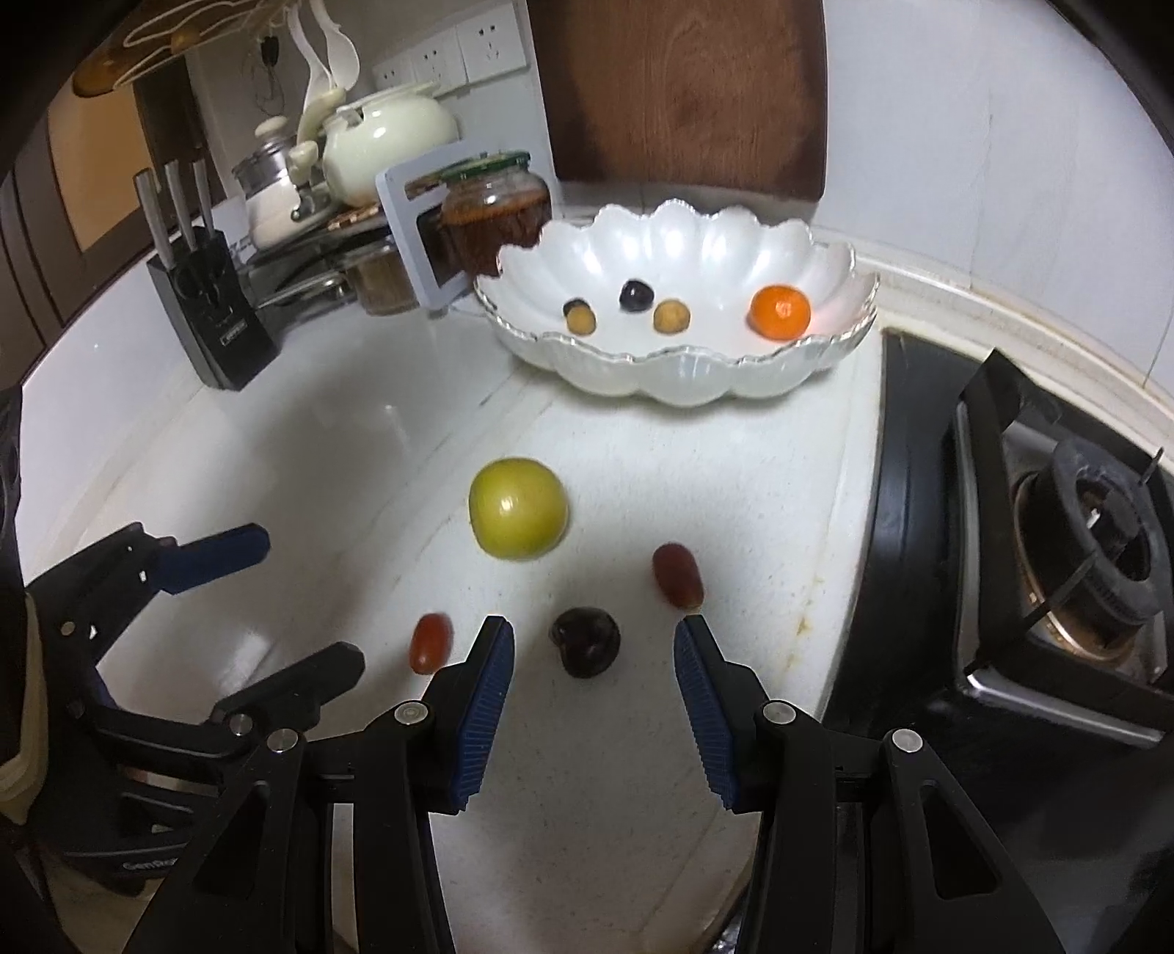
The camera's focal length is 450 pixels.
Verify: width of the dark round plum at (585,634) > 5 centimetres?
No
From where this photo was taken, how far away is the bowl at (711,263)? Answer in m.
0.368 metres
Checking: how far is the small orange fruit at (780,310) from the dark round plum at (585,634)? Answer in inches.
9.9 inches
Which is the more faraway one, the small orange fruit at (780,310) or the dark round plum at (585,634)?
The small orange fruit
